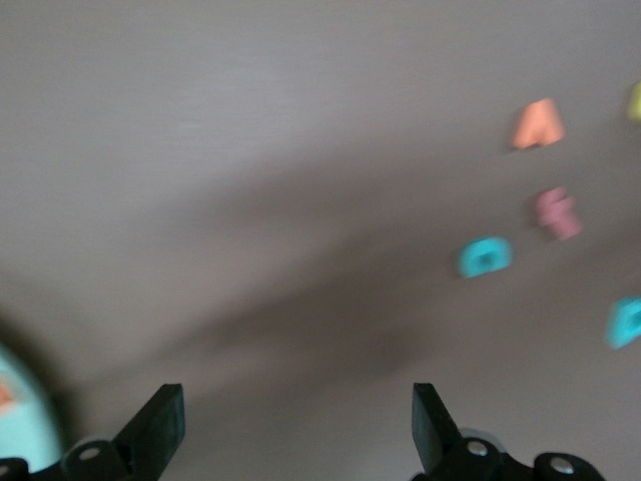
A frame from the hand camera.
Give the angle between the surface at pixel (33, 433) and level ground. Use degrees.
33 degrees
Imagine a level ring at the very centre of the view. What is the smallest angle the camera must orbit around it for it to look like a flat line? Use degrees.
76 degrees
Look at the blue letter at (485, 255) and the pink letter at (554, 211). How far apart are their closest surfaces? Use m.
0.020 meters
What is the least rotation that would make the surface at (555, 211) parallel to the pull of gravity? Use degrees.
89 degrees
